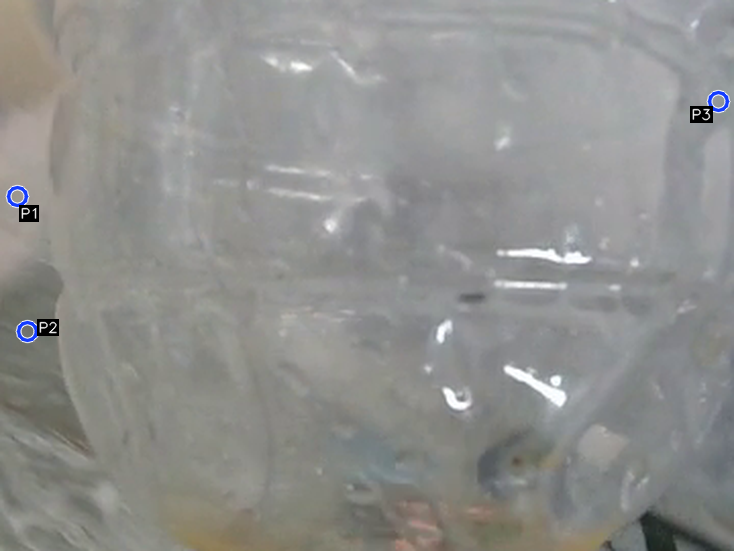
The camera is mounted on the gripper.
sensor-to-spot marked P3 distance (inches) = 20.7
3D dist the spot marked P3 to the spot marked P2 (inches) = 19.3
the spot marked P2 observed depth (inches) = 21.6
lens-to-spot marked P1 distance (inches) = 9.9
